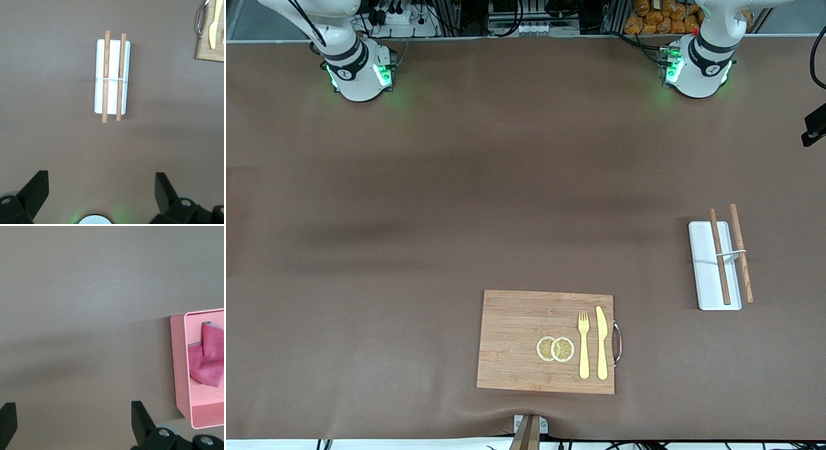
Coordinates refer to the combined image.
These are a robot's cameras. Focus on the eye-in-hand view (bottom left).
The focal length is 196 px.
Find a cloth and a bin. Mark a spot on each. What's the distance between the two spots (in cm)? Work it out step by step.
Cloth: pixel (209, 362), depth ≈ 57.9 cm
Bin: pixel (178, 363), depth ≈ 56.7 cm
Offset across the image ≈ 9.7 cm
Depth offset = 57.9 - 56.7 = 1.2 cm
Straight-line distance = √(offset across the image² + depth offset²) = √(9.7² + 1.2²) = 9.8 cm
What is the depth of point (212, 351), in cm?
58.5
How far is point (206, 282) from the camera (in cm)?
59.4
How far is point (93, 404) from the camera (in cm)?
61.6
